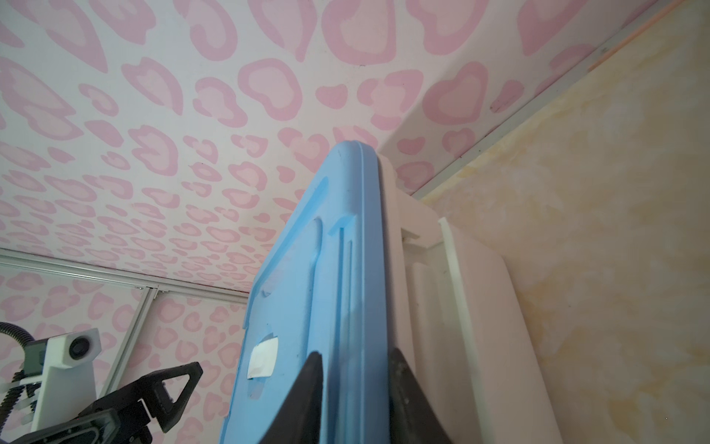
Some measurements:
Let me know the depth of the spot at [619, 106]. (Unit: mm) Its depth is about 200 millimetres.
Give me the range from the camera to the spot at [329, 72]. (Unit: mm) Around 271 millimetres.
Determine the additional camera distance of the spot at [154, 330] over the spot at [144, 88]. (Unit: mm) Roughly 470 millimetres farther from the camera.
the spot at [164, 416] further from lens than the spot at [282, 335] yep
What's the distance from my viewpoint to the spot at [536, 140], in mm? About 250 millimetres.
